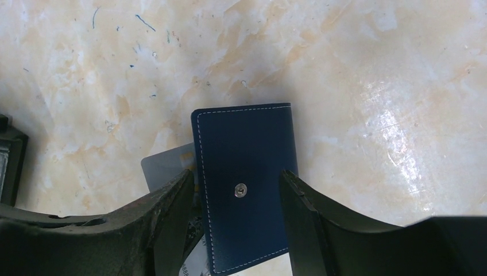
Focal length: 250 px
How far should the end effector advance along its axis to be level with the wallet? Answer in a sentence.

The fingertips would draw even with the wallet after a forward move of 2.1cm.

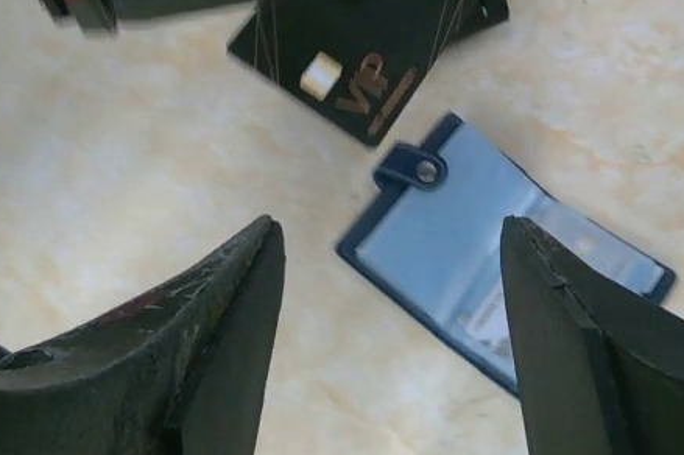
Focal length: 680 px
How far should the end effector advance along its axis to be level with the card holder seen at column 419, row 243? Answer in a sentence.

The fingertips would draw even with the card holder seen at column 419, row 243 after a forward move of 10.5cm.

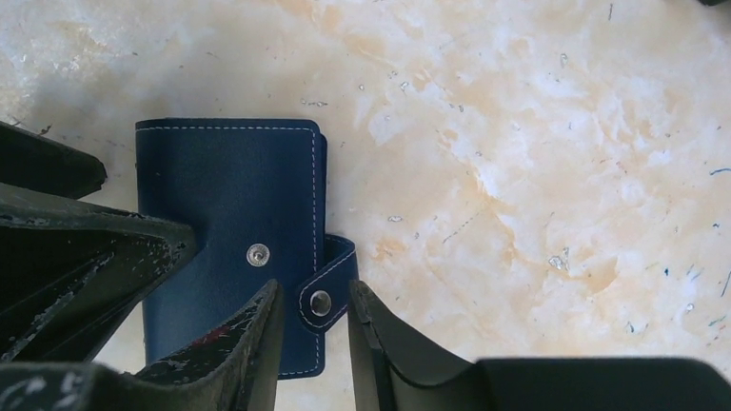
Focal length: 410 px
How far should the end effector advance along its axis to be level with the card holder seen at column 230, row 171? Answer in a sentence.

The fingertips would draw even with the card holder after a forward move of 3.7cm.

